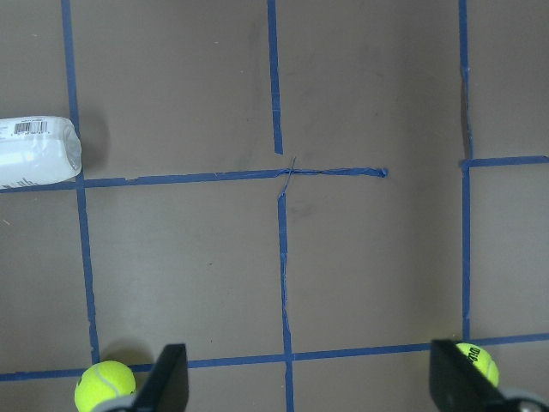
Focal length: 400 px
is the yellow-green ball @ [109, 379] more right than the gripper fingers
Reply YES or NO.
NO.
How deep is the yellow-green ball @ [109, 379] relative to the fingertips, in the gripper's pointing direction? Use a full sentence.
The remaining forward travel before the fingers are even with the yellow-green ball @ [109, 379] is 27.7 cm.
